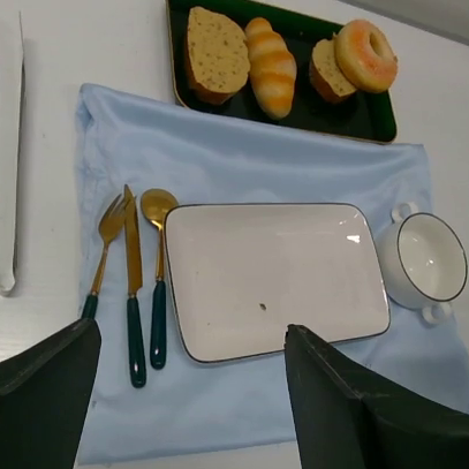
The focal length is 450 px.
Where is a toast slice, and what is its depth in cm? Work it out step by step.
Pixel: (327, 72)
Edge pixels: (316, 44), (340, 100)
Size in pixels = sqrt((340 - 316)^2 + (100 - 44)^2) = 61 px
Actual size ≈ 8.0 cm
Depth = focal length * actual size / size in pixels = 450 * 8.0 / 61 = 59.0 cm
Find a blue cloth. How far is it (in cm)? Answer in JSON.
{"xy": [242, 161], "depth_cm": 50.5}
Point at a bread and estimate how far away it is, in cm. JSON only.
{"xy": [364, 54], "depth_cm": 55.4}
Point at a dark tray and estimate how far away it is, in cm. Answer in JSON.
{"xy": [380, 125], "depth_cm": 60.9}
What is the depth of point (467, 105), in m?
0.712
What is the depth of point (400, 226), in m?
0.515
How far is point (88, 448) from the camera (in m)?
0.376
